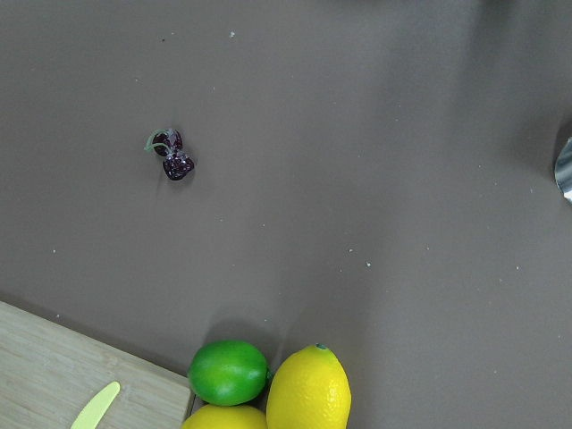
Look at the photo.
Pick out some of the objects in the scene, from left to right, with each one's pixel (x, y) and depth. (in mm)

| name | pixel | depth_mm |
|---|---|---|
| wooden cutting board | [49, 371] | 416 |
| yellow-green knife | [92, 413] | 400 |
| dark red cherry | [164, 141] | 384 |
| green lime | [222, 373] | 341 |
| yellow lemon | [310, 390] | 320 |

